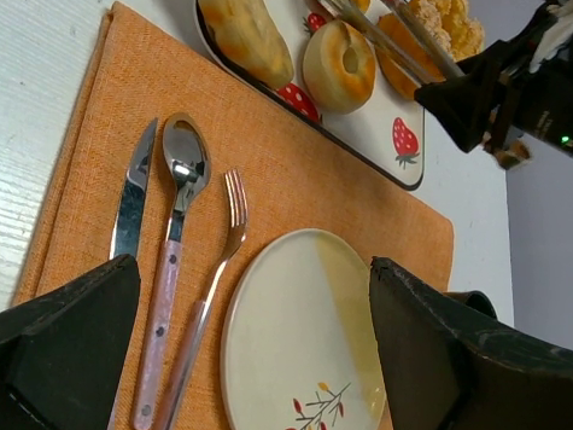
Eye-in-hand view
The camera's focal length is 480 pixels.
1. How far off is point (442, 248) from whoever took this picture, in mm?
Approx. 571 mm.
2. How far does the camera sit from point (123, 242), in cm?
Approx. 28.6 cm.
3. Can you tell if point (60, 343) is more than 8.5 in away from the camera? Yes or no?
No.
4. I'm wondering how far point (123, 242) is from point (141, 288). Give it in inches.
Approx. 1.2 in.
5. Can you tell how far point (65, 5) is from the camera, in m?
Approx. 0.290 m.
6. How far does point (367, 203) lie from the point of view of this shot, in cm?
Approx. 48.3 cm.
